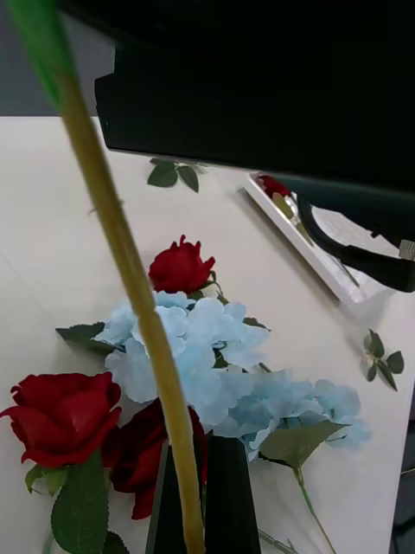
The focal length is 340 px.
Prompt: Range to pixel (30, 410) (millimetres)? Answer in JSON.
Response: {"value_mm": 225}

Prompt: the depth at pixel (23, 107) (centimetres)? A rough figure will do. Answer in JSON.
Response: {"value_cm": 47}

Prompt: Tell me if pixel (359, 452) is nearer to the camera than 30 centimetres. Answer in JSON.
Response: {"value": false}

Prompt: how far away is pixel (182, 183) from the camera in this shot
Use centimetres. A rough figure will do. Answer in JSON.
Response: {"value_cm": 59}

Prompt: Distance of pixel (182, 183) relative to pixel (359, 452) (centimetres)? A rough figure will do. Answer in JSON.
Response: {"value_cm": 49}

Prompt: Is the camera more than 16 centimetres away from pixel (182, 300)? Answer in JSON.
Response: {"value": true}

